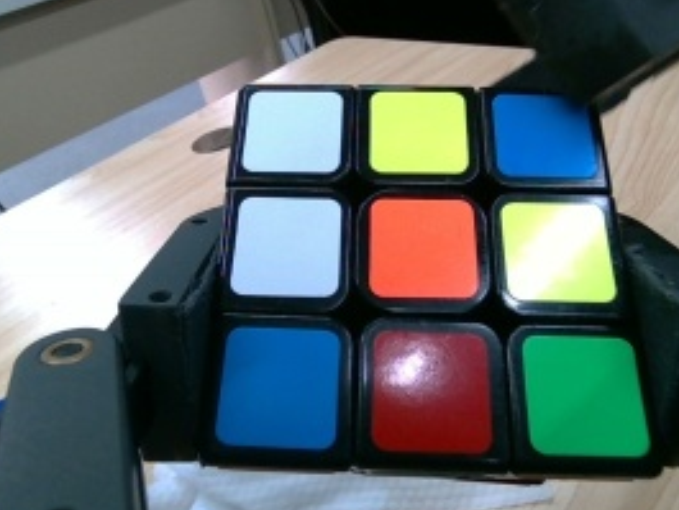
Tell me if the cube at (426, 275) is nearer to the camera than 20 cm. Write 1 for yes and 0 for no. 1
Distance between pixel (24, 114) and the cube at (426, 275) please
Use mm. Roughly 1611 mm.
